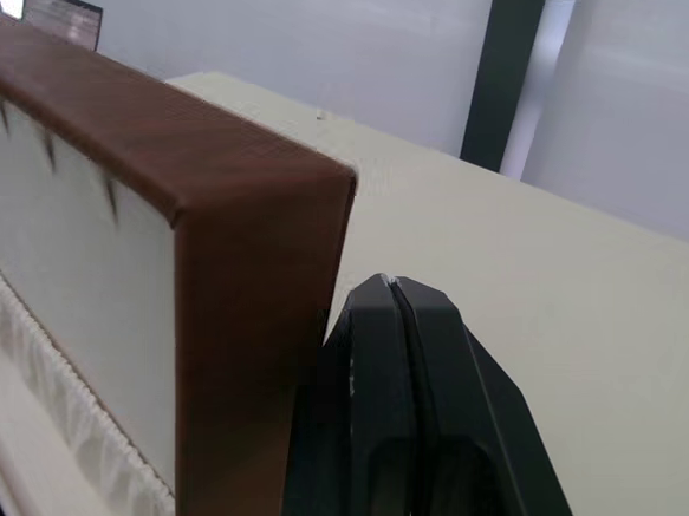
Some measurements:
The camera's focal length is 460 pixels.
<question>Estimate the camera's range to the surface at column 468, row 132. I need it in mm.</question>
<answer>690</answer>
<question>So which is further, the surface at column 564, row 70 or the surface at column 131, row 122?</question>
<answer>surface at column 564, row 70</answer>
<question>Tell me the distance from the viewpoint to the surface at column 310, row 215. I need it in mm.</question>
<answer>69</answer>
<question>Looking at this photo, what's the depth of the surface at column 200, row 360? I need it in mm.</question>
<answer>69</answer>
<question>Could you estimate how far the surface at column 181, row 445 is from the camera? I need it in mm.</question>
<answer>76</answer>
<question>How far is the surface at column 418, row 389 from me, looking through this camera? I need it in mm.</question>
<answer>63</answer>
